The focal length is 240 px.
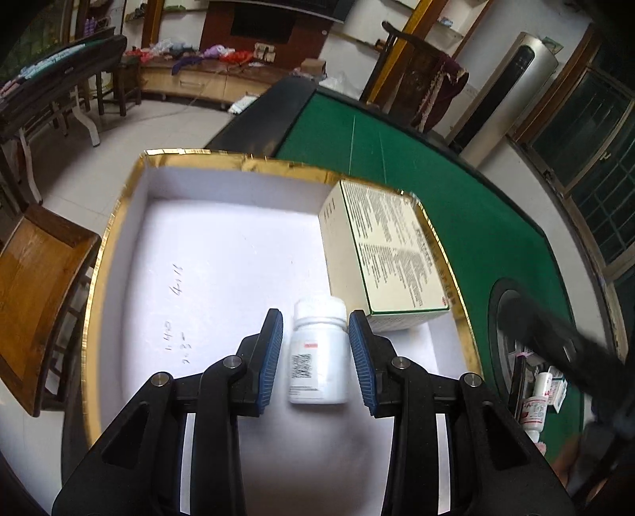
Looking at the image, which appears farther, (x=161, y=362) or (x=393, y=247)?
(x=393, y=247)

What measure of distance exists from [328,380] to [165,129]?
1.786 metres

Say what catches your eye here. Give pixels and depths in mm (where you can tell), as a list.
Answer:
- flat medicine carton [381,253]: 150 mm
- gold-rimmed white tray [237,160]: 150 mm
- wooden chair [35,278]
- green felt table [476,206]: 374 mm
- white pill bottle [319,353]: 100 mm

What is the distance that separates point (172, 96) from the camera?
4.724 ft

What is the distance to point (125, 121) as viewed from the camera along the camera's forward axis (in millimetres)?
1178

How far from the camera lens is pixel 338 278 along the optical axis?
0.162 m

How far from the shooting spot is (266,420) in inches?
4.45

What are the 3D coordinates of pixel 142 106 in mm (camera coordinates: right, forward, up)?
(-1382, 1312, 1231)

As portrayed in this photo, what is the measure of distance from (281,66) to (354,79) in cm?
60.6

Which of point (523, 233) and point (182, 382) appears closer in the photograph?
point (182, 382)

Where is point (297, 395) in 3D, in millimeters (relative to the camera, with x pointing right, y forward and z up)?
(-8, 99, -62)

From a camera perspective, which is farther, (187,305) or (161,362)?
(187,305)

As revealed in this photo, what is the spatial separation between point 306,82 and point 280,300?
1.470ft

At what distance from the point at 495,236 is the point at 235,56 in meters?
2.101

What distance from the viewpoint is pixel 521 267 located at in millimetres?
339

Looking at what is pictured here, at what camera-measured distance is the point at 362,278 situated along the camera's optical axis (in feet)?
0.444

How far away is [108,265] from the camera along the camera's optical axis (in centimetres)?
8.4

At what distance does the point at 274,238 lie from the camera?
0.579ft
